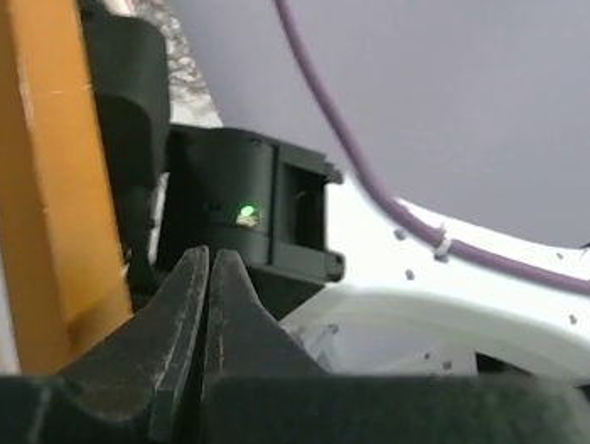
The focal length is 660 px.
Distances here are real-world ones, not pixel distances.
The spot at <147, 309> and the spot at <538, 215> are 719 millimeters apart.
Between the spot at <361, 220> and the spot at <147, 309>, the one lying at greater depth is the spot at <361, 220>.
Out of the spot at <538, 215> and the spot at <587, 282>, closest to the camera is the spot at <587, 282>.
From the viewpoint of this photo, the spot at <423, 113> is 773 millimeters away.
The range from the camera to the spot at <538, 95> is 719 millimeters.
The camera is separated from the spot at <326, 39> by 787 millimeters.
